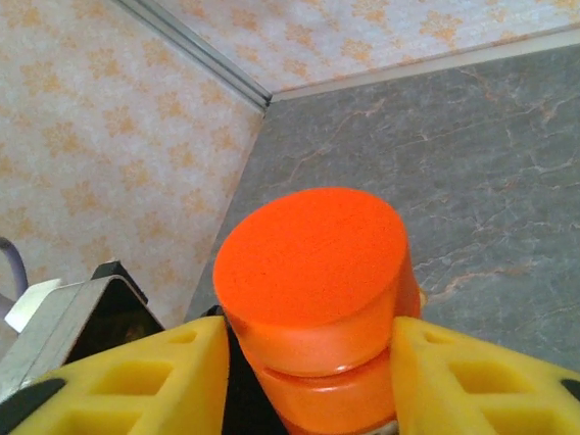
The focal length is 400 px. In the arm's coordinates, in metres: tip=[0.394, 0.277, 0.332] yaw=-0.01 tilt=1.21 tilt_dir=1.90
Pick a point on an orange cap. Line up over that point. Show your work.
Orange cap: at (316, 277)
Spot straight below the gripper: (311, 336)
Gap right in the image: about 0.010 m
Gap up in the image: about 0.009 m
Image right, in the arm's axes = (cos(yaw), sin(yaw)) = (cos(-0.01), sin(-0.01)) = (1.000, -0.010)
Image up, in the arm's axes = (-sin(yaw), cos(yaw)) = (0.010, 1.000)
Move = gap right * image right + gap up * image up = 0.010 * (1.000, -0.010) + 0.009 * (0.010, 1.000) = (0.010, 0.009) m
Target = tip + move = (0.394, 0.277) + (0.010, 0.009) = (0.404, 0.286) m
Length of the move = sqrt(0.010^2 + 0.009^2) = 0.013 m
Lined up before moving (within 0.02 m)? 0.013 < 0.02, so yes
